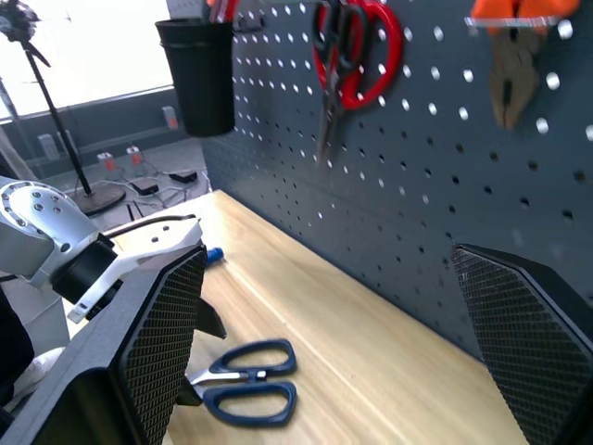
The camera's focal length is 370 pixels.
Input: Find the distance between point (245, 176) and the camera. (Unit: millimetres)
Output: Around 615 mm
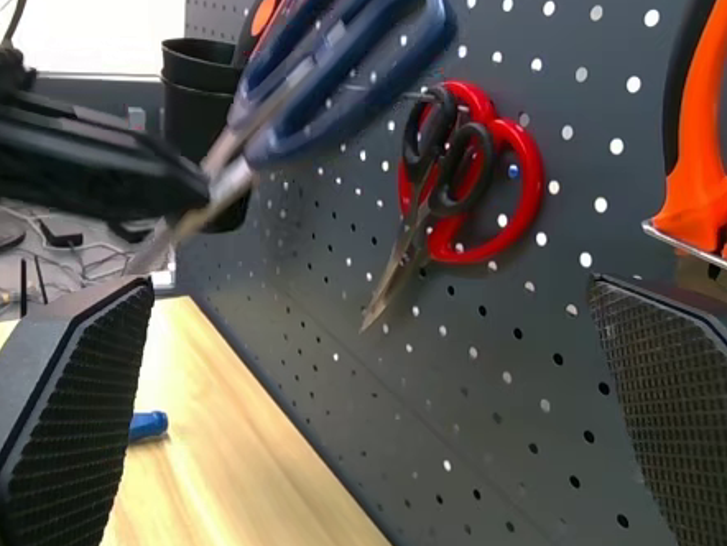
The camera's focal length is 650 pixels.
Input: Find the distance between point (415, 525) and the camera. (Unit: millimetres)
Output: Around 450 mm
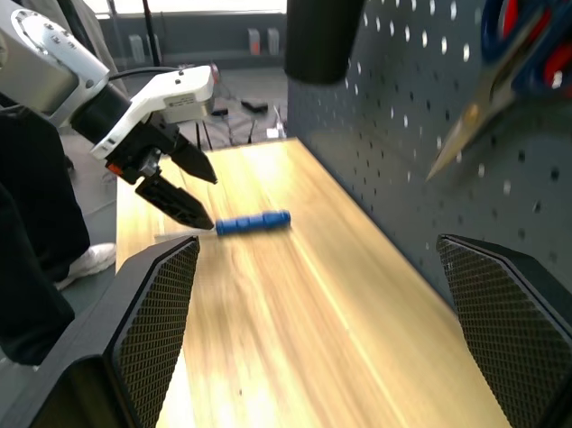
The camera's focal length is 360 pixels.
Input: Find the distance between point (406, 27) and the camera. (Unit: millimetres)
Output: Around 321 mm
